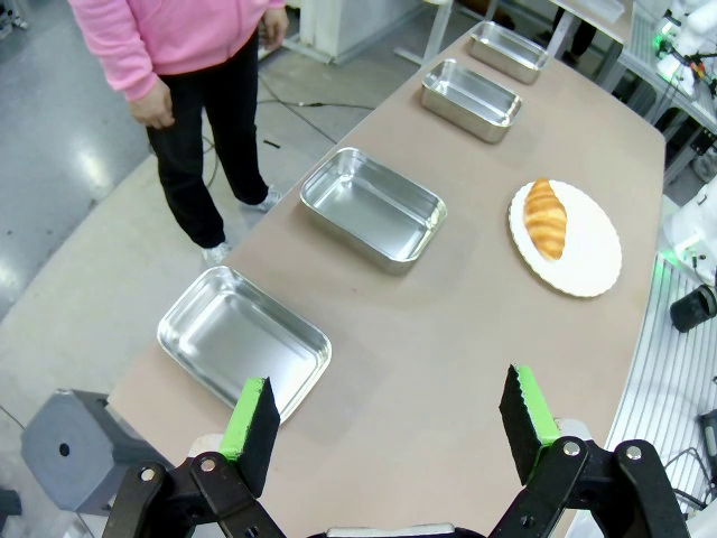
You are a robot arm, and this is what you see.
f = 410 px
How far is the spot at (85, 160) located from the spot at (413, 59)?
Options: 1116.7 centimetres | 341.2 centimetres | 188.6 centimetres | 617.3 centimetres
188.6 centimetres
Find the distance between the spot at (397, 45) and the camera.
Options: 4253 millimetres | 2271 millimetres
2271 millimetres
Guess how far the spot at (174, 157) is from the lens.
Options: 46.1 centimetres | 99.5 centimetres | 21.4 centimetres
99.5 centimetres
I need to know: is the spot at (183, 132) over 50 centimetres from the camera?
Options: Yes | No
Yes
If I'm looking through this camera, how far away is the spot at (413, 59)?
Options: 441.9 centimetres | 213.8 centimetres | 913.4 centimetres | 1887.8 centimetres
213.8 centimetres
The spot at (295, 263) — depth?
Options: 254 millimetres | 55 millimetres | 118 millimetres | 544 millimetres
544 millimetres
